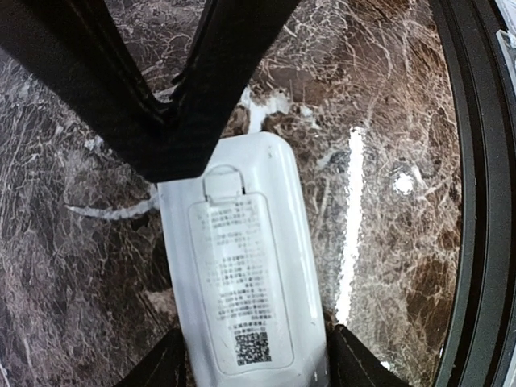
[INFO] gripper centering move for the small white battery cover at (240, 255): 1 centimeter left and 4 centimeters up
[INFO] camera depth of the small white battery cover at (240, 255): 8 centimeters
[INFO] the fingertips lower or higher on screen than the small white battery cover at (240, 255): lower
